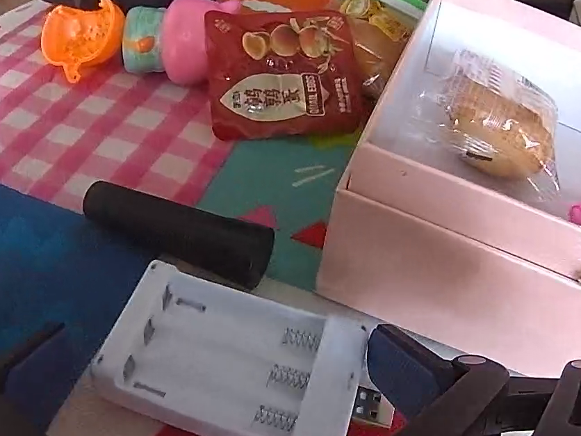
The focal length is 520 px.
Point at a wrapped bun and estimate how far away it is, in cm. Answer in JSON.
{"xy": [500, 131], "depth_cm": 21.1}
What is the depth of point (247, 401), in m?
0.13
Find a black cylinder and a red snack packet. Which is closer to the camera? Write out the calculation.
Black cylinder: at (180, 235), depth ~ 18.6 cm
Red snack packet: at (284, 74), depth ~ 25.6 cm
Compare the depths: 18.6 < 25.6
Answer: black cylinder
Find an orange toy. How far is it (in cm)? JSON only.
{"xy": [78, 33], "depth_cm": 28.3}
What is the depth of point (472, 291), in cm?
14.8
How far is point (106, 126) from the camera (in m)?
0.26
